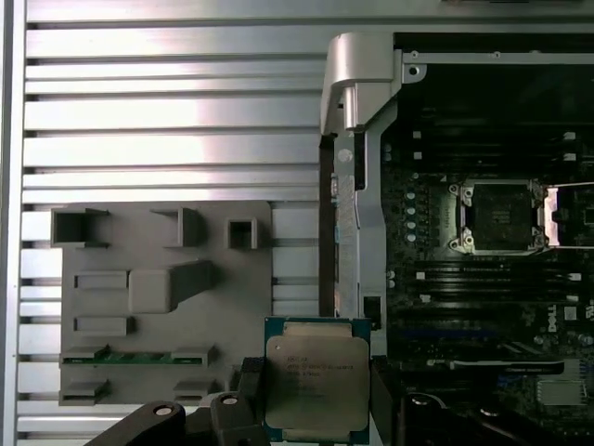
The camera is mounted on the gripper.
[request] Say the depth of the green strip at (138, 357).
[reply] 0.364 m
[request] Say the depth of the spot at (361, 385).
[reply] 0.149 m
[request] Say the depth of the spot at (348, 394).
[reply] 0.150 m
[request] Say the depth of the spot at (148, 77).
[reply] 0.397 m
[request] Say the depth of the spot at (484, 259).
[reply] 0.363 m
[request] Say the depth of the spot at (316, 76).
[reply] 0.394 m
